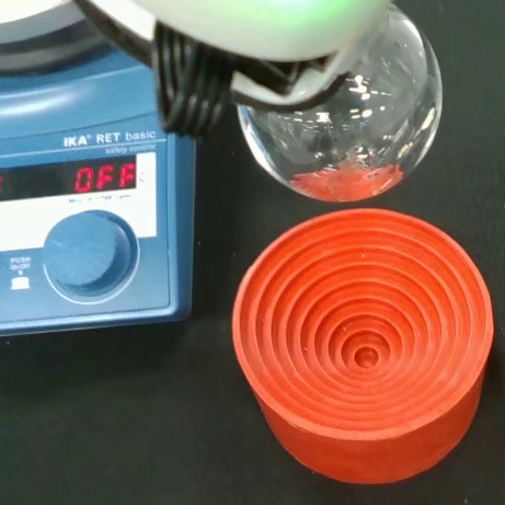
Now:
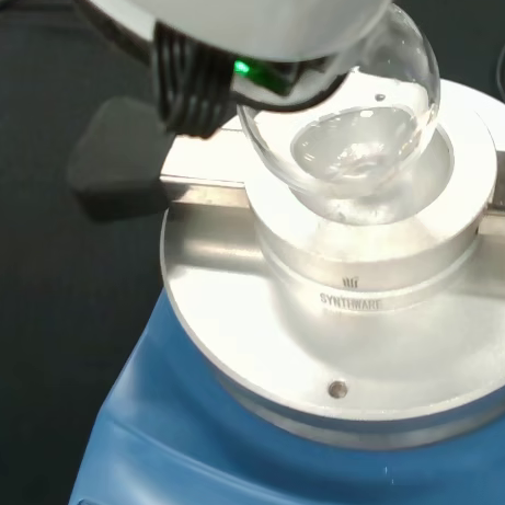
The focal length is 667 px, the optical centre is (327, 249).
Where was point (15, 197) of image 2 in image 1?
out of view
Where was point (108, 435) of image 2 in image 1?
out of view
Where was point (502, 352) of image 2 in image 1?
out of view
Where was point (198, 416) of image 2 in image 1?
out of view
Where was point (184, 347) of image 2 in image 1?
out of view
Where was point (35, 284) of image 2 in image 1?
out of view
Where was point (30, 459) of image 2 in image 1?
out of view
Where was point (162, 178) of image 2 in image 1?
out of view
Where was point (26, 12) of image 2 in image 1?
out of view
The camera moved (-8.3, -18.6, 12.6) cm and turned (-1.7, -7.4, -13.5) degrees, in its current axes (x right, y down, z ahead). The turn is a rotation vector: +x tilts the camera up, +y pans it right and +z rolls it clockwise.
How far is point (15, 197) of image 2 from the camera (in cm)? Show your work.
Match in image 1: out of view, so can't triangulate
Depth ≈ 36.5 cm
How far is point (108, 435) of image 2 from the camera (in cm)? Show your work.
Match in image 1: out of view, so can't triangulate
Depth ≈ 22.3 cm
